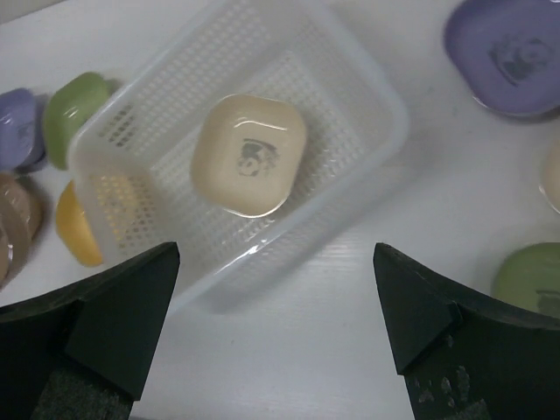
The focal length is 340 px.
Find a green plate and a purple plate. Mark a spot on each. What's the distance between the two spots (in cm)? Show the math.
Green plate: pixel (73, 105), depth ~ 57.4 cm
Purple plate: pixel (502, 43), depth ~ 36.6 cm
Gap in the image plane ~ 59.5 cm
Depth gap = 57.4 - 36.6 = 20.8 cm
Total distance = sqrt(gap in the image plane**2 + depth gap**2) = sqrt(59.5**2 + 20.8**2) = 63.0 cm
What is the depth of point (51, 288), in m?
0.553
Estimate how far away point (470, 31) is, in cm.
37.5
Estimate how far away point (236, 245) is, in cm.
44.2
